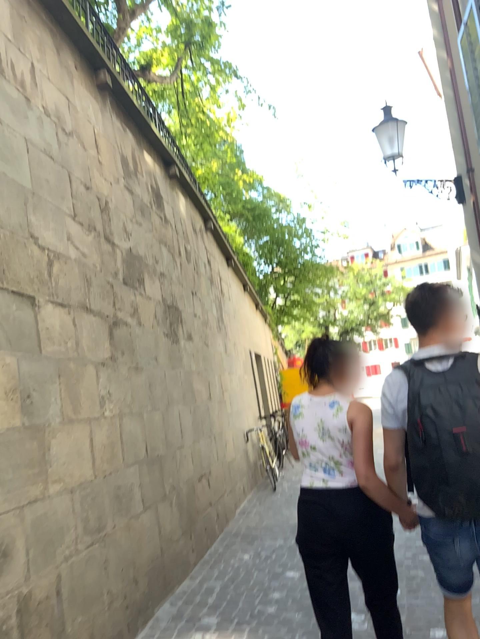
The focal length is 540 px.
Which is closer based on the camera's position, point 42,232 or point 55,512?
point 55,512

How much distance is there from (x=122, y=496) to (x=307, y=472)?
1696 mm

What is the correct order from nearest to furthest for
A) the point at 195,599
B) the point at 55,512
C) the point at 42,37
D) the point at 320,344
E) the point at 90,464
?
the point at 320,344
the point at 55,512
the point at 90,464
the point at 42,37
the point at 195,599

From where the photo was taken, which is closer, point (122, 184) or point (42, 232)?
point (42, 232)

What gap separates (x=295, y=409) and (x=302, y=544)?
551 millimetres

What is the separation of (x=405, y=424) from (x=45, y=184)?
244 centimetres

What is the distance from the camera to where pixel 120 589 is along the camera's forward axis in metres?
3.26

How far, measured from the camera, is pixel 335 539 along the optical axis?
216 centimetres

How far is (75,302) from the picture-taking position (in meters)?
3.29

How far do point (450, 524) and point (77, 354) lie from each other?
224cm

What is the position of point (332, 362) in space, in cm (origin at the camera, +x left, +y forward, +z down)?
(-39, 232, 19)

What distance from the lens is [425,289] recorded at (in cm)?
206

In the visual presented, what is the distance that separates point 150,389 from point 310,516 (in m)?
2.36

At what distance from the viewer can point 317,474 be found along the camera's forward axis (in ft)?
7.41

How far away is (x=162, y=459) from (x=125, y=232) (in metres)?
1.88

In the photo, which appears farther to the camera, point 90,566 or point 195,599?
point 195,599

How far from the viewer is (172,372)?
4977 mm

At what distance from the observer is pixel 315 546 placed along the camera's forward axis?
2.18 m

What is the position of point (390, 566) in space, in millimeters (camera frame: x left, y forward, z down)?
(-623, 2250, 1043)

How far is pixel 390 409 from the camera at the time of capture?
2012mm

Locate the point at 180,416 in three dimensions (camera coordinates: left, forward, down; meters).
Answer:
(0.56, 4.95, 0.91)

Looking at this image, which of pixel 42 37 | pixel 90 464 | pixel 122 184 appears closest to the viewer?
pixel 90 464

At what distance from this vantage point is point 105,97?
4707mm
